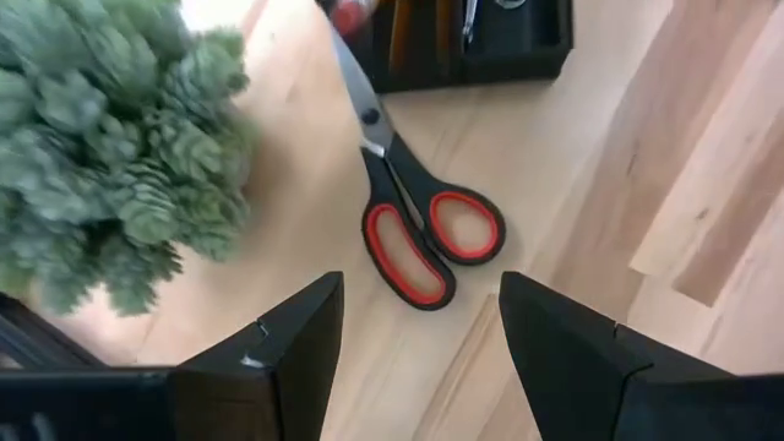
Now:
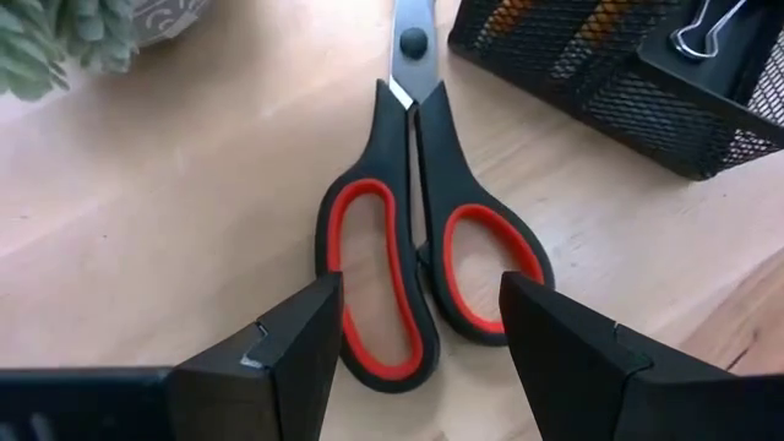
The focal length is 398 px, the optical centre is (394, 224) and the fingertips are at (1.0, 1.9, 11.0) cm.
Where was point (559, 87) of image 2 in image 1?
[449, 79]
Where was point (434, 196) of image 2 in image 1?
[416, 195]
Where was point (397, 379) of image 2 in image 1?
[436, 301]
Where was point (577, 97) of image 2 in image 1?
[461, 77]
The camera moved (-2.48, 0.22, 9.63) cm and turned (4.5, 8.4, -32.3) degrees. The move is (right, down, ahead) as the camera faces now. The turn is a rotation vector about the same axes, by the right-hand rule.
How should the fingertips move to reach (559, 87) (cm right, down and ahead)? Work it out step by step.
Same point in image 1: (449, 79)
Lens distortion: small
With the camera's turn undone = (449, 79) rotated by (-4.5, -8.4, 32.3) degrees = (450, 148)
Disparity in x = 450 - 559 = -109 px
Pixels from centre = 450 - 394 = 56 px
Depth = (focal length * move right - pixels from centre * move ahead) / disparity = (398 * (-2.48) - 56 * 9.63) / (-109) = (-987.04 - 539.28) / (-109) = -1526.32 / (-109) = 14.0 cm
Right of the camera = (x - centre x) * depth / focal length = (559 - 394) * 14.0 / 398 = 5.8 cm
Down from the camera = (y - centre y) * depth / focal length = (87 - 224) * 14.0 / 398 = -4.8 cm
From the fingertips = (right, down, depth) - fingertips = (5.8, -4.8, 14.0) - (1.0, 1.9, 11.0) = (4.8, -6.7, 3.0) cm
Between the fingers? no
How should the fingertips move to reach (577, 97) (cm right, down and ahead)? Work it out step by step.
Same point in image 1: (461, 77)
Lens distortion: small
With the camera's turn undone = (461, 77) rotated by (-4.5, -8.4, 32.3) degrees = (460, 153)
Disparity in x = 460 - 577 = -117 px
Pixels from centre = 460 - 394 = 66 px
Depth = (focal length * move right - pixels from centre * move ahead) / disparity = (398 * (-2.48) - 66 * 9.63) / (-117) = (-987.04 - 635.58) / (-117) = -1622.62 / (-117) = 13.9 cm
Right of the camera = (x - centre x) * depth / focal length = (577 - 394) * 13.9 / 398 = 6.4 cm
Down from the camera = (y - centre y) * depth / focal length = (97 - 224) * 13.9 / 398 = -4.4 cm
From the fingertips = (right, down, depth) - fingertips = (6.4, -4.4, 13.9) - (1.0, 1.9, 11.0) = (5.4, -6.3, 2.9) cm
Between the fingers? no
